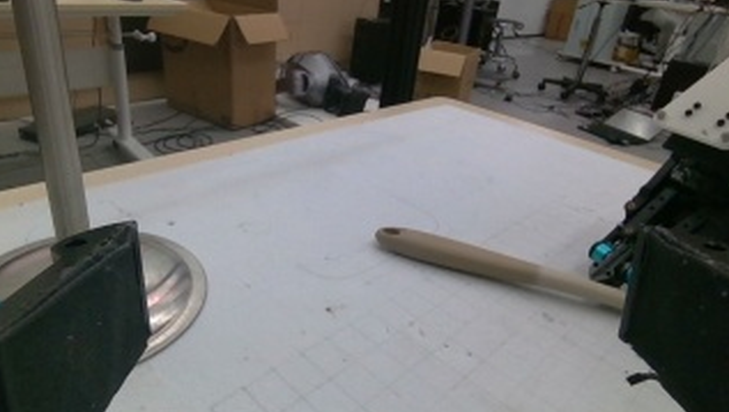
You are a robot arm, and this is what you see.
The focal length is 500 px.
**Question:** Give me the depth of the spoon at 488,265. [meters] Leave out the unit.
**Answer:** 0.366

**Question:** How far apart are the spoon at 488,265 and the spot at pixel 596,153 in real space, point to point in meters? Leave out the unit.
**Answer:** 0.395

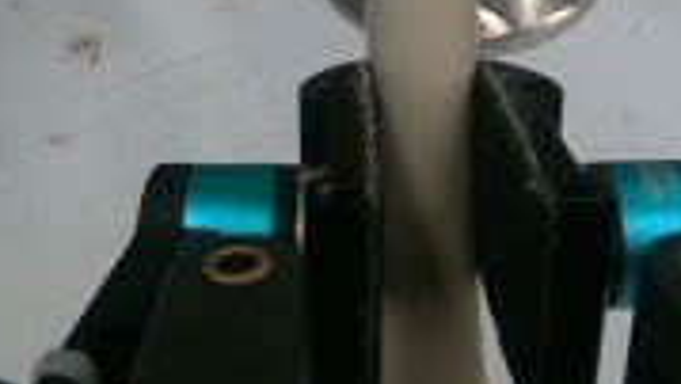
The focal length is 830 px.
**Question:** Give me the depth of the spot at pixel 195,264. [meters] Leave out the unit.
**Answer:** 0.069

**Question:** How far apart are the spot at pixel 249,241 and the spot at pixel 526,302 in real space, point to point in meters? Leave out the unit.
**Answer:** 0.028

